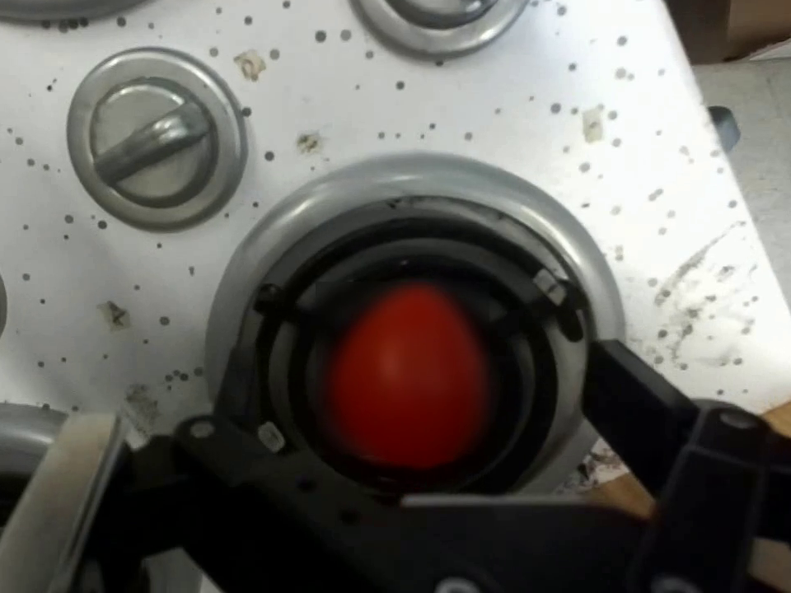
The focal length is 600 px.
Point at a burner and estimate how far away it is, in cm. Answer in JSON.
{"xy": [488, 241], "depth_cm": 17.9}
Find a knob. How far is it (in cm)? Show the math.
Position in the image: (158, 155)
Edge pixels: (148, 48), (163, 229)
Apparent size = √((163 - 148)² + (229 - 48)²) = 182 px
True size ≈ 5.3 cm
Depth = focal length × true size / apparent size = 600 × 5.3 / 182 = 17.5 cm
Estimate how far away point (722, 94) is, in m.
0.754
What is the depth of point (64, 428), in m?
0.108
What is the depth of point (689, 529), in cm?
8.0
